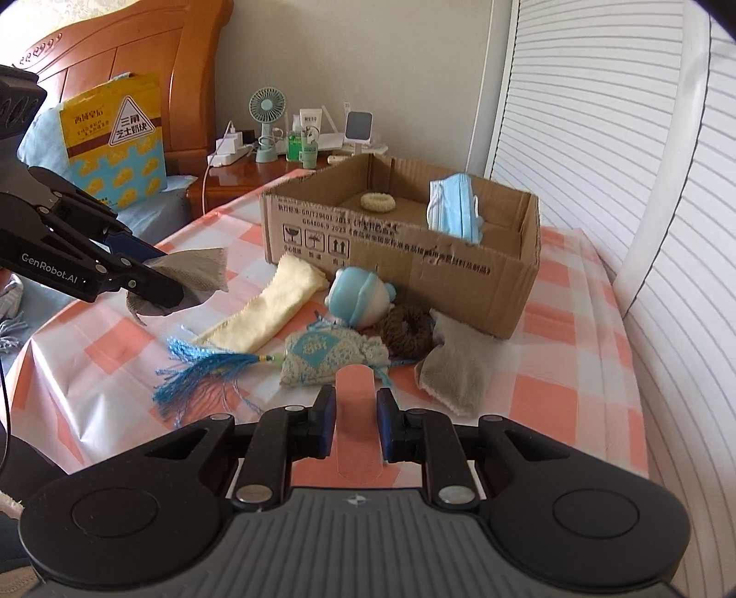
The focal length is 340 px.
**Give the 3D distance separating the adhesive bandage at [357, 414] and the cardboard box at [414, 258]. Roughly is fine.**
Roughly 170 millimeters.

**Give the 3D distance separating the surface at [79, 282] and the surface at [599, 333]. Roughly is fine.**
Roughly 416 millimeters.

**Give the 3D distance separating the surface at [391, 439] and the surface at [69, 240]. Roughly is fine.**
Roughly 170 millimeters.

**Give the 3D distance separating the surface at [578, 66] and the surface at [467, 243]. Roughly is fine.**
Roughly 603 millimeters.

